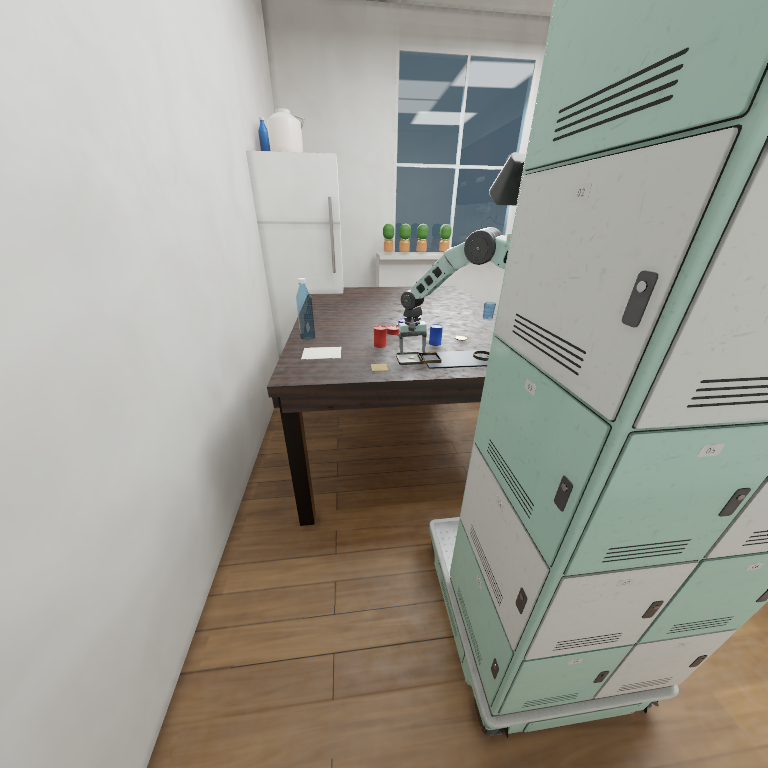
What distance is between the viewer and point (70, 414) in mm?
669

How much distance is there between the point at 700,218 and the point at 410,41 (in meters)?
3.979

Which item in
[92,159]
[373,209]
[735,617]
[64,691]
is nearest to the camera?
[64,691]

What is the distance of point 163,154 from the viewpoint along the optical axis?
1.071m

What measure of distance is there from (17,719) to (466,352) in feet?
4.966

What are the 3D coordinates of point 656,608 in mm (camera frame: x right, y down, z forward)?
(532, 438, 609)

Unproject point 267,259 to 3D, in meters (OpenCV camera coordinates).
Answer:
(-0.869, -0.929, 2.332)

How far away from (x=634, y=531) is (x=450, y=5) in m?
4.277

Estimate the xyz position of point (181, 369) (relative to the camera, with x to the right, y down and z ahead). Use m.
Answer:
(-0.727, -0.052, 1.121)

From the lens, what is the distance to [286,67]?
2.870 m

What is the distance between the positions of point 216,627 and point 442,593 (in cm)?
84.3

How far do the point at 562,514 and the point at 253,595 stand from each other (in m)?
1.262

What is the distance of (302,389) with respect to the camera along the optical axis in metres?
1.146

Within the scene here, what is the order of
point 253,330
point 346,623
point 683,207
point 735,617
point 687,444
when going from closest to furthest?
point 683,207
point 687,444
point 735,617
point 346,623
point 253,330

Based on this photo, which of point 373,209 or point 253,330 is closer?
point 253,330

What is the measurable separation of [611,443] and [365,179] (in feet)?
12.306

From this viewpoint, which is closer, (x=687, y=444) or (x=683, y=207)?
(x=683, y=207)

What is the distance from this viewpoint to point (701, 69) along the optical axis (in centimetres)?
27.8

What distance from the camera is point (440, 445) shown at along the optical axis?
2.067 m

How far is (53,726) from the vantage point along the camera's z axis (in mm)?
602

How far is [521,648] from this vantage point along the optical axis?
647 millimetres

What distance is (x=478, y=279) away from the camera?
3642mm

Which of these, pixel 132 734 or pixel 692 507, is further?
pixel 132 734
